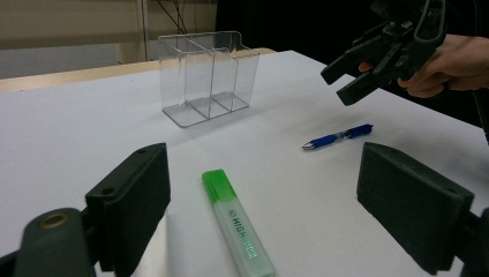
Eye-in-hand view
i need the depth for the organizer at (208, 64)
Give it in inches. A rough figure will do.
12 inches.
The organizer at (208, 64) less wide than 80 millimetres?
Nope.
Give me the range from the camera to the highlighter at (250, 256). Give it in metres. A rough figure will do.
0.19 metres.
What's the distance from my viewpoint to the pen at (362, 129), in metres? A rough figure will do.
0.38 metres.
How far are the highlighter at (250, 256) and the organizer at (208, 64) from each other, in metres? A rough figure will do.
0.22 metres.
